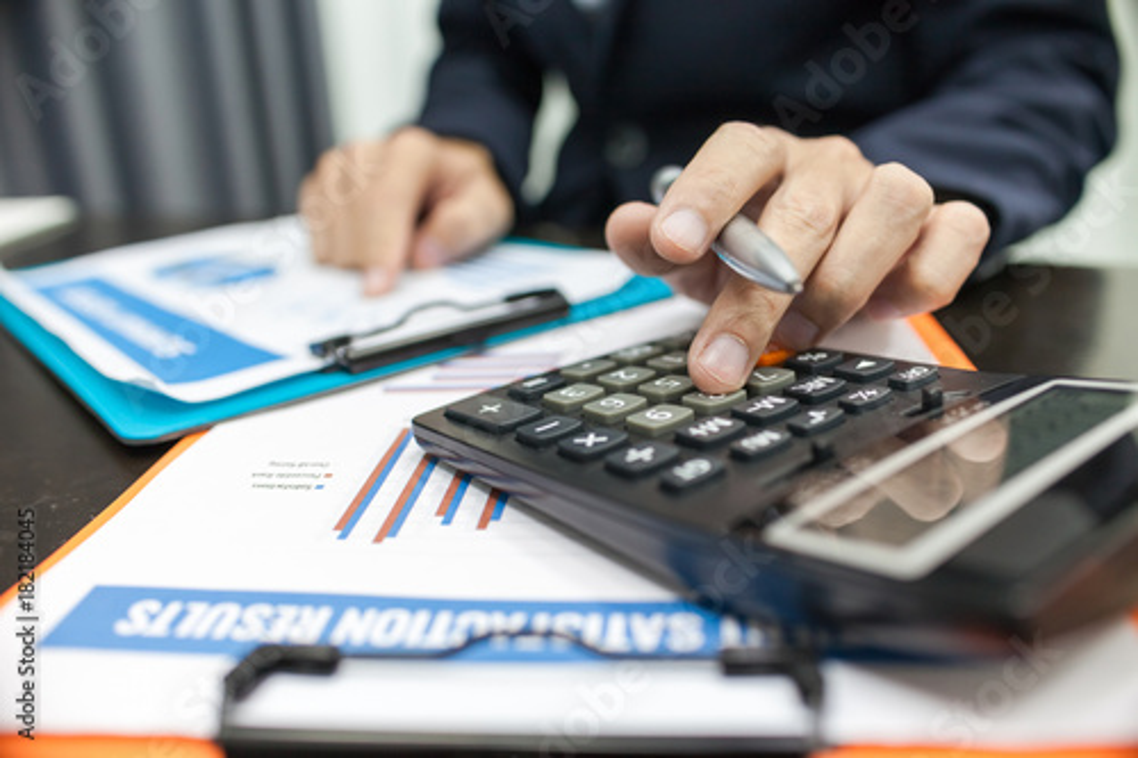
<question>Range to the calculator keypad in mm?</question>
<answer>279 millimetres</answer>
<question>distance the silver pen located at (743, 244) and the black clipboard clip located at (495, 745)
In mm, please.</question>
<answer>166 millimetres</answer>
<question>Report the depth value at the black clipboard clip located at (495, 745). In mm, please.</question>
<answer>208 millimetres</answer>
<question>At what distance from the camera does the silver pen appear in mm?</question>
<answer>318 millimetres</answer>
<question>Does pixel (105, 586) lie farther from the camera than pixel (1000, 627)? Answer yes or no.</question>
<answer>Yes</answer>
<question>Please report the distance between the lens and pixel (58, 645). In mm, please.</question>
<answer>238 millimetres</answer>
